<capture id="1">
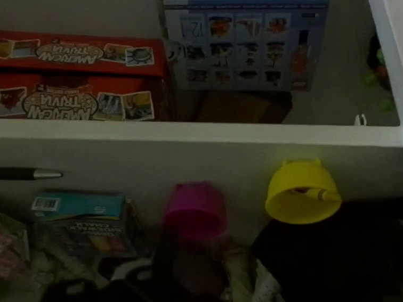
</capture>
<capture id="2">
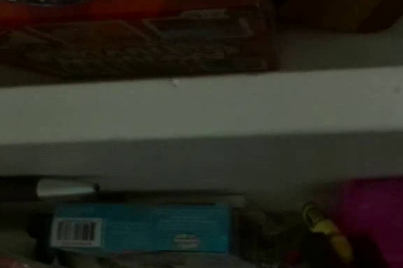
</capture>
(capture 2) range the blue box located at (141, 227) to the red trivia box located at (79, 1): 19 centimetres
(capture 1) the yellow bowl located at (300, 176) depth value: 30 centimetres
